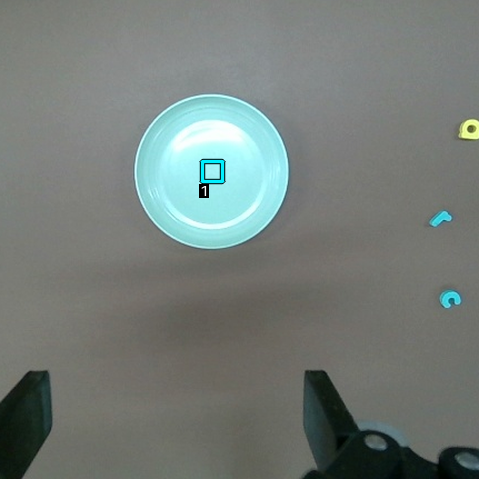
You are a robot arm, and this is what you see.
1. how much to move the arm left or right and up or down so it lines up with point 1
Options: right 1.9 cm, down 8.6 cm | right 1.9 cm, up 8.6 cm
right 1.9 cm, up 8.6 cm
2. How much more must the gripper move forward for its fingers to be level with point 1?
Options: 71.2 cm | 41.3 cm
41.3 cm
